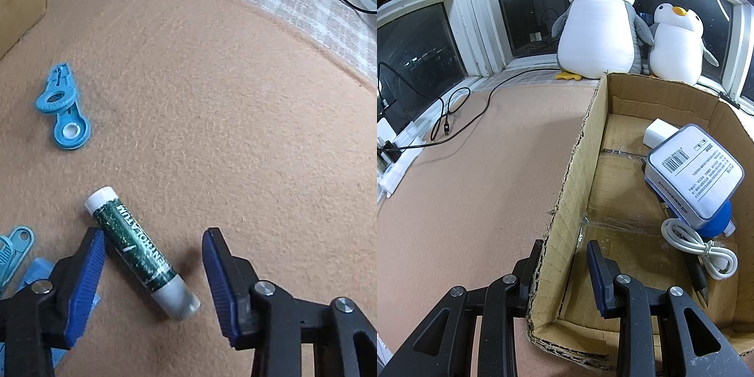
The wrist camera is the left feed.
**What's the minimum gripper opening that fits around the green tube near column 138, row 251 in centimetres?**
1.6 cm

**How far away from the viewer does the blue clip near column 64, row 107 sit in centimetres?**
12.0 cm

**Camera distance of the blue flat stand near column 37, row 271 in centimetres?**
11.6 cm

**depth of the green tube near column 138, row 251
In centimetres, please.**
11.5 cm

